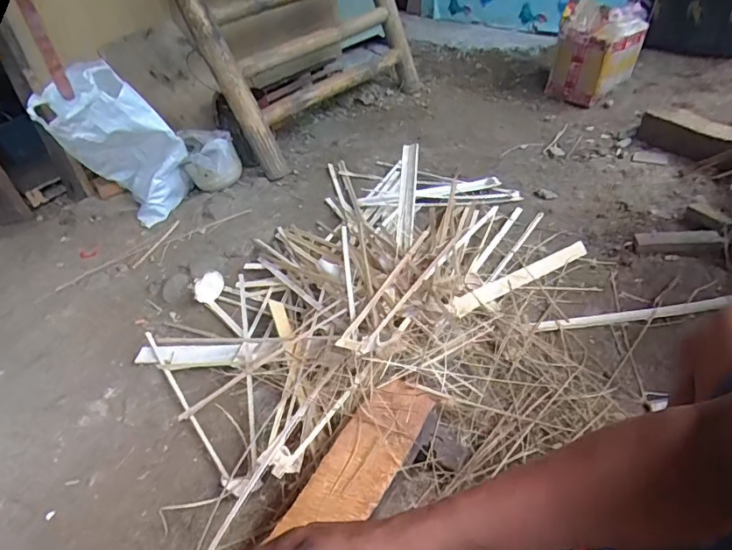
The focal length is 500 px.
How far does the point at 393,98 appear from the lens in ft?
6.558

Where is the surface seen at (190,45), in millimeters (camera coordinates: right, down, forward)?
(-560, -734, 1585)

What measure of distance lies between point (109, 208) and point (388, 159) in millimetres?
927

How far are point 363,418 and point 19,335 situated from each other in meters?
0.910

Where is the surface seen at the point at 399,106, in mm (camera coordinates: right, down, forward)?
(134, -671, 1975)

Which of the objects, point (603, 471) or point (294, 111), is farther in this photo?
point (294, 111)

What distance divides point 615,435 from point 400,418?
438 mm

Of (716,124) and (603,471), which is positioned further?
(716,124)

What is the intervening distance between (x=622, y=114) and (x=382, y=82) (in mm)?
1048

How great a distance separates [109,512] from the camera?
0.828 metres

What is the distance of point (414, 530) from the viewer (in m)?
0.349

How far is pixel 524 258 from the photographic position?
1.257 metres

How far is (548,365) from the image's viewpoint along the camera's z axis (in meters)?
0.987

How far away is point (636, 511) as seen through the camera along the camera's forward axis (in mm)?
353

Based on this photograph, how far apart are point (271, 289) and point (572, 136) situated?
4.466 feet

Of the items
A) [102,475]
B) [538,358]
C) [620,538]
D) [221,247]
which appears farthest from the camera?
[221,247]

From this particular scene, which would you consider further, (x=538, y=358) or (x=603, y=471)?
(x=538, y=358)

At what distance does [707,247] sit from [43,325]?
1710 millimetres

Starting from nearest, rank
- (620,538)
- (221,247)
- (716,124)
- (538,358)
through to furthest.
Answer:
(620,538), (538,358), (221,247), (716,124)

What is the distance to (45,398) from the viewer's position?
1016 millimetres

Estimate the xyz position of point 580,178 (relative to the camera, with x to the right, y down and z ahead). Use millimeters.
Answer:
(732, -331, 1697)

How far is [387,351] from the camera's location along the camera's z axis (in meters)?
0.860

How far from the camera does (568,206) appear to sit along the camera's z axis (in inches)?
60.04
